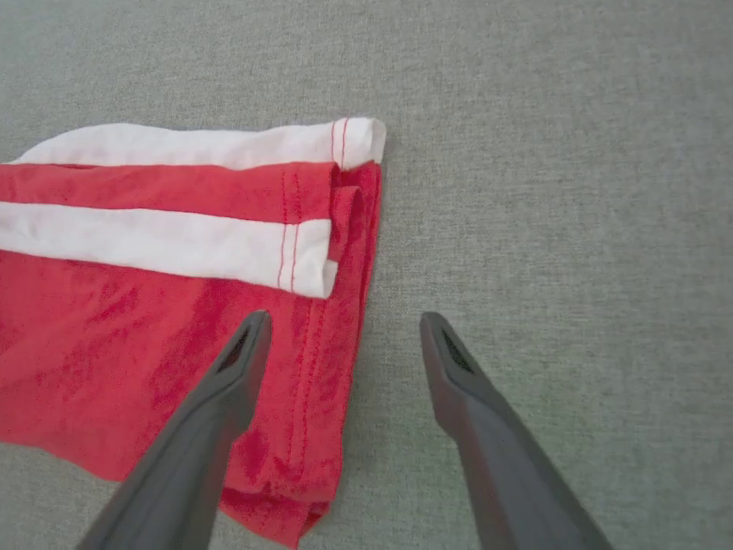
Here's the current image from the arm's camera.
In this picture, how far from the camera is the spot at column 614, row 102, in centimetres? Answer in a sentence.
In camera coordinates, the spot at column 614, row 102 has a depth of 14.9 centimetres.
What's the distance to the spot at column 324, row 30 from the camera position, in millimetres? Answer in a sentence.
Relative to the camera, the spot at column 324, row 30 sits at a depth of 188 millimetres.
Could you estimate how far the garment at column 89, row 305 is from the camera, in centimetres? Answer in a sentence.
Along the camera's viewing axis, the garment at column 89, row 305 is 15.4 centimetres out.
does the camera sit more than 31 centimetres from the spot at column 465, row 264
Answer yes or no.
No
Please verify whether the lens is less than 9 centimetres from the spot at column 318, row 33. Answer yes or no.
No
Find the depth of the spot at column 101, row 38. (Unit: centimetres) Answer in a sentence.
The spot at column 101, row 38 sits 22.7 centimetres from the camera.
